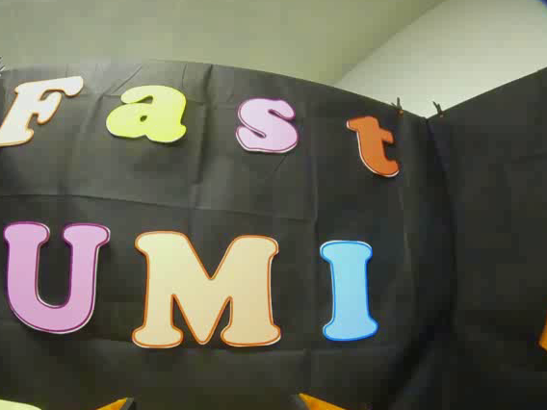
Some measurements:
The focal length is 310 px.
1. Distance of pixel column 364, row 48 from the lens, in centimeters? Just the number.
189.8
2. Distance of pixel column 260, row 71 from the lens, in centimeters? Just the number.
93.8
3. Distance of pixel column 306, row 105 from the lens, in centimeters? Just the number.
92.4
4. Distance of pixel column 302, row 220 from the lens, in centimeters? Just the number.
77.5
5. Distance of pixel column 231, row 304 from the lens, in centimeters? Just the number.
64.9
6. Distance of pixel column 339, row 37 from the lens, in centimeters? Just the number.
182.5
